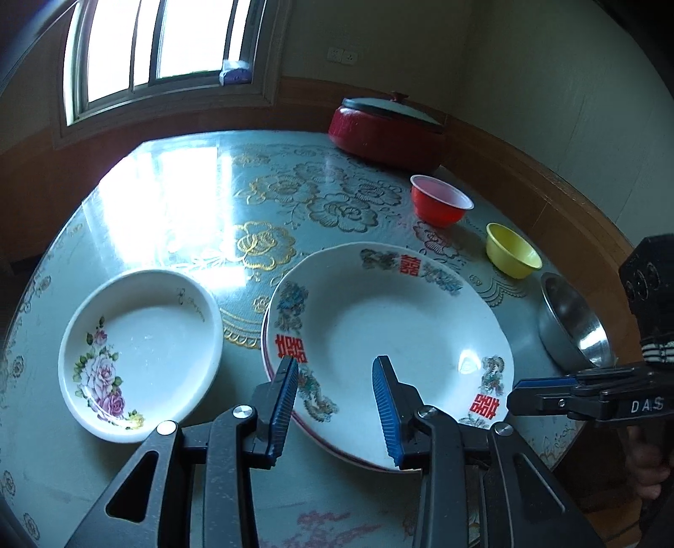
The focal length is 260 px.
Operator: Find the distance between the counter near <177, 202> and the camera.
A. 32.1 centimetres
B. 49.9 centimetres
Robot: A. 32.1 centimetres
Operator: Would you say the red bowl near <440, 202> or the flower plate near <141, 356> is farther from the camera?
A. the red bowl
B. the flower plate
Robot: A. the red bowl
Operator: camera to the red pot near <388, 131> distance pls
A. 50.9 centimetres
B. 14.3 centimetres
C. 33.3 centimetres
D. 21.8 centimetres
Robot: A. 50.9 centimetres
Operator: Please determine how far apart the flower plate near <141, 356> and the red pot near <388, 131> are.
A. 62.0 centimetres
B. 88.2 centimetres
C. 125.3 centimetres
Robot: A. 62.0 centimetres
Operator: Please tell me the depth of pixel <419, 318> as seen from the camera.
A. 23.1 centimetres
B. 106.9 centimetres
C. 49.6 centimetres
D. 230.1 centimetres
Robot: A. 23.1 centimetres
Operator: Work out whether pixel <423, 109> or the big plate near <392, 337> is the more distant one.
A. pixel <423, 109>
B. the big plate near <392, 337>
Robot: A. pixel <423, 109>
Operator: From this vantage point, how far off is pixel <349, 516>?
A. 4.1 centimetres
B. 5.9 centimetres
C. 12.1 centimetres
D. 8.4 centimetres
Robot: C. 12.1 centimetres
